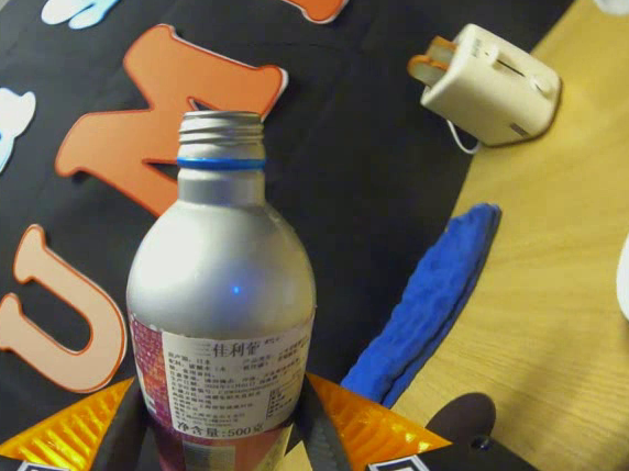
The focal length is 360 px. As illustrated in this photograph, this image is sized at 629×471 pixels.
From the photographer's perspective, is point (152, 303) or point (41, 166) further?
point (41, 166)

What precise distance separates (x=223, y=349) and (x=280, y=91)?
53.2 cm

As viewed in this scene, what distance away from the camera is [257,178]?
99 mm

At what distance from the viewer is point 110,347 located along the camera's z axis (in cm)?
48.2

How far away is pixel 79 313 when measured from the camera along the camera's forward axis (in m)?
0.48

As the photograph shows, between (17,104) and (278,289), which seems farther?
(17,104)

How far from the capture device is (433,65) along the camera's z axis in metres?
0.44

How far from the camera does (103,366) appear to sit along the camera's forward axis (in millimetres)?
479

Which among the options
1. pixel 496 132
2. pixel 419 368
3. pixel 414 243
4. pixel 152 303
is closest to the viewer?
pixel 152 303

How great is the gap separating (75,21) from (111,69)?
0.24 m

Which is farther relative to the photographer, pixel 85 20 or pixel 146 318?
pixel 85 20

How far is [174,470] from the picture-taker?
10.9 centimetres

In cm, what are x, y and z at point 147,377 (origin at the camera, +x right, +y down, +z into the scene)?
(-5.1, 5.4, 9.7)

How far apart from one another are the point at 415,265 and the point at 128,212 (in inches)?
18.56

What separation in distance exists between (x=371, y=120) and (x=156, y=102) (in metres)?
0.36

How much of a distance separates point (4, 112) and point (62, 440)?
32.35 inches

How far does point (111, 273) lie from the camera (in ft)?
1.60

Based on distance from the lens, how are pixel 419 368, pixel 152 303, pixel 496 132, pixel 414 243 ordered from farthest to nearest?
1. pixel 414 243
2. pixel 496 132
3. pixel 419 368
4. pixel 152 303

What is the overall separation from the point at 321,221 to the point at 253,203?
17.22 inches

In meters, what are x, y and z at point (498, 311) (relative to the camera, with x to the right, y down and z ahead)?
(0.193, 0.084, 0.317)

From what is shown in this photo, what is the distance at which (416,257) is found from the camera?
562 millimetres

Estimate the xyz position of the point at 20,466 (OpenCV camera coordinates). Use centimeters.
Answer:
(-6.5, 6.8, 4.5)

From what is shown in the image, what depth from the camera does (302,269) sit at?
0.348 ft
